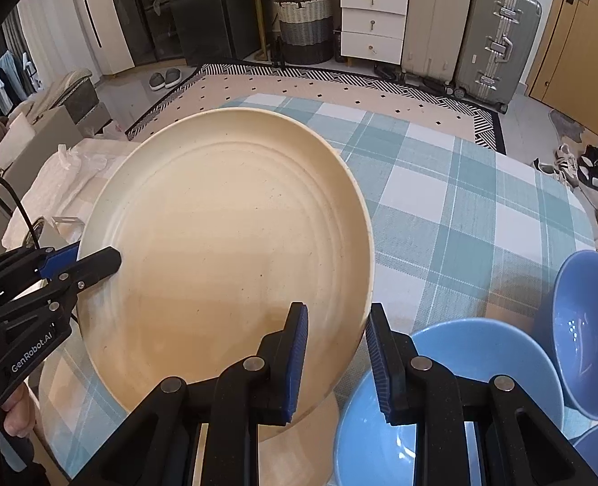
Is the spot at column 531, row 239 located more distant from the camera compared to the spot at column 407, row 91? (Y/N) N
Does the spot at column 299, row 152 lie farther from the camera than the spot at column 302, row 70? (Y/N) N
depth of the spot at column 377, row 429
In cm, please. The camera is separated from the spot at column 377, row 429 by 18.1 cm.
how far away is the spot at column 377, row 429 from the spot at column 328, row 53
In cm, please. Measured in 3D, the distance from the spot at column 328, row 53 to the spot at column 377, row 429 is 207.2 cm.
